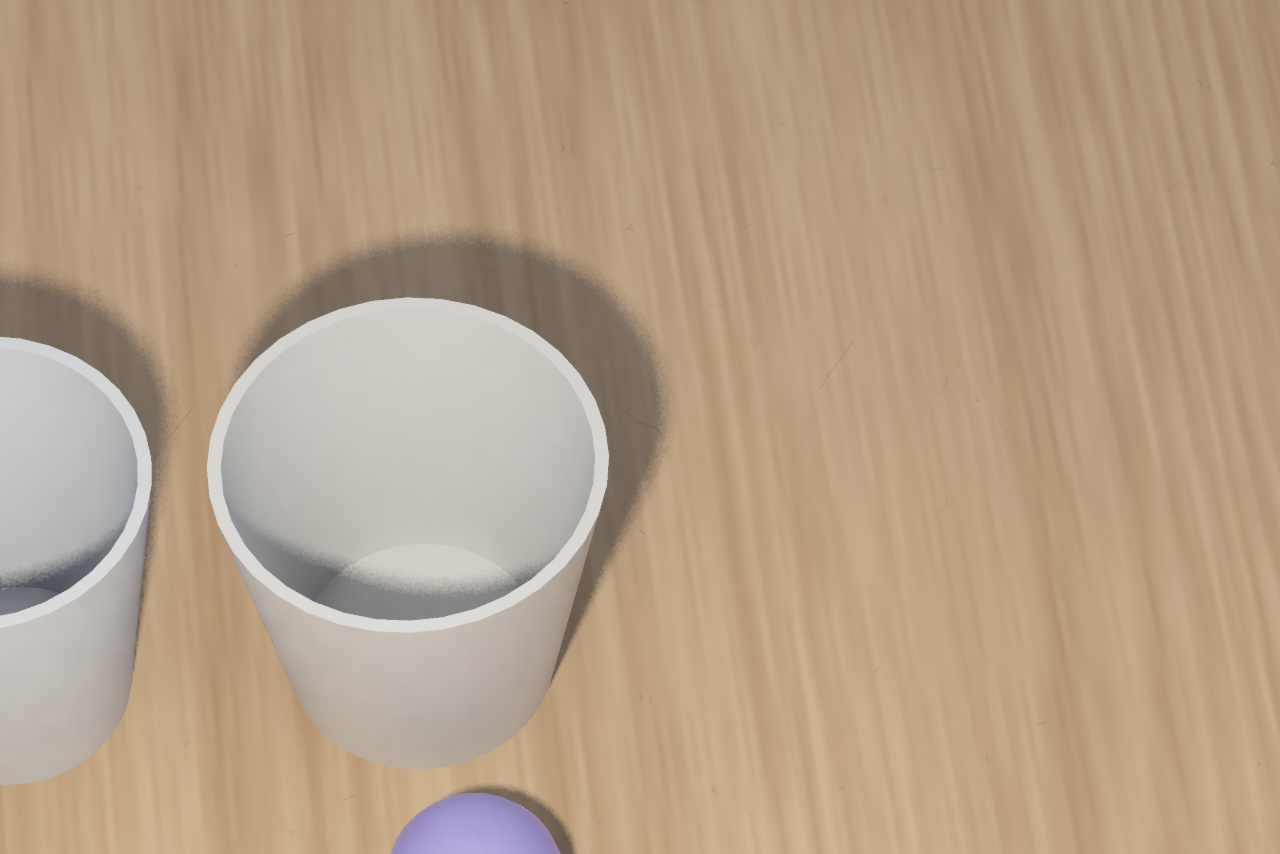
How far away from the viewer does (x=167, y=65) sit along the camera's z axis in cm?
132.7

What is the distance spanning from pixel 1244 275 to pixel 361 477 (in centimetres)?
22.6

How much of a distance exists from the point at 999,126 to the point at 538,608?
0.22m

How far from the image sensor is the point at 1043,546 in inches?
49.08

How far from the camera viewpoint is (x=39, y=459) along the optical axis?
3.943 feet

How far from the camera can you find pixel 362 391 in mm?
1203

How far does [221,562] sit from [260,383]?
3.11 inches

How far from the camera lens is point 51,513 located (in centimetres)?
121.5

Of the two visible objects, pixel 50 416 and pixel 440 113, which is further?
pixel 440 113

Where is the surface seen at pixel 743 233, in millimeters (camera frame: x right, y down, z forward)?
(25, -47, 1297)

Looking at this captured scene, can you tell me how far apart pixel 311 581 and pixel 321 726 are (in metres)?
0.04

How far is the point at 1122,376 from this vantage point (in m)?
1.27

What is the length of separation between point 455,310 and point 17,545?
12.2 centimetres

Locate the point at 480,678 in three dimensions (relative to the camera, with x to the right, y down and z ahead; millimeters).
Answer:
(-35, 55, 1172)

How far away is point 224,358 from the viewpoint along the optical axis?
1278mm

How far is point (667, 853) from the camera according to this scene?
1.20 metres

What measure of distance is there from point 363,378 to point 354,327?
0.02m

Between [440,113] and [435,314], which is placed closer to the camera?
[435,314]

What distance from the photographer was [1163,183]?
51.39 inches

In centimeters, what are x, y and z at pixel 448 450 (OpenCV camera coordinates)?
(-4.4, 0.5, 121.9)
